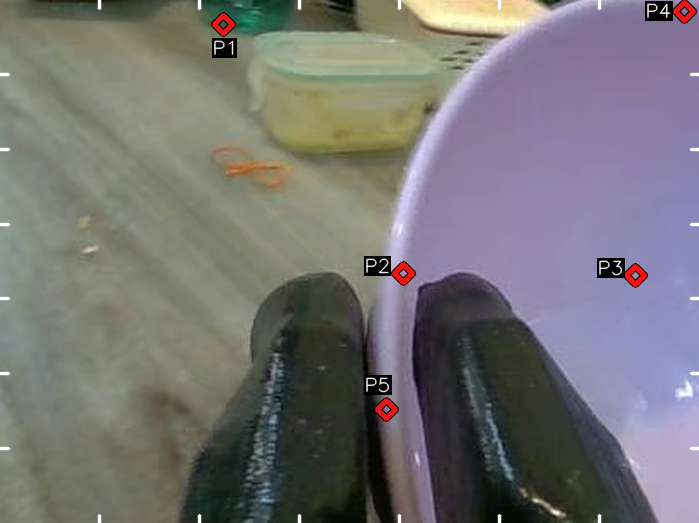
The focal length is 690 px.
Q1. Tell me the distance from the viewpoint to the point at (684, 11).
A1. Approximately 4.7 in.

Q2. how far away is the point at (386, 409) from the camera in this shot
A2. Approximately 3.0 in.

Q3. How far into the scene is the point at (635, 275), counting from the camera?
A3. Approximately 5.5 in.

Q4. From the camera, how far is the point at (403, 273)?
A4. Approximately 3.4 in.

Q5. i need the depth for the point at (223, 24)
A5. Approximately 19.2 in.

